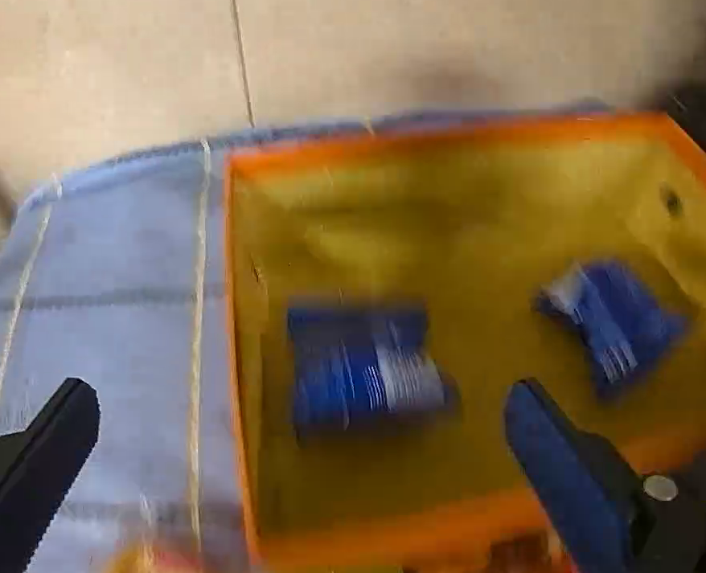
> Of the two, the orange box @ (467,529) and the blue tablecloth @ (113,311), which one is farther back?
In this photo, of the orange box @ (467,529) and the blue tablecloth @ (113,311), the more distant one is the blue tablecloth.
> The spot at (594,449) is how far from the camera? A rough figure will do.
The spot at (594,449) is at a depth of 8 cm.
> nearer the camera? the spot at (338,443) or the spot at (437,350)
Depth-wise, of the spot at (338,443) and the spot at (437,350), the nearer is the spot at (338,443).
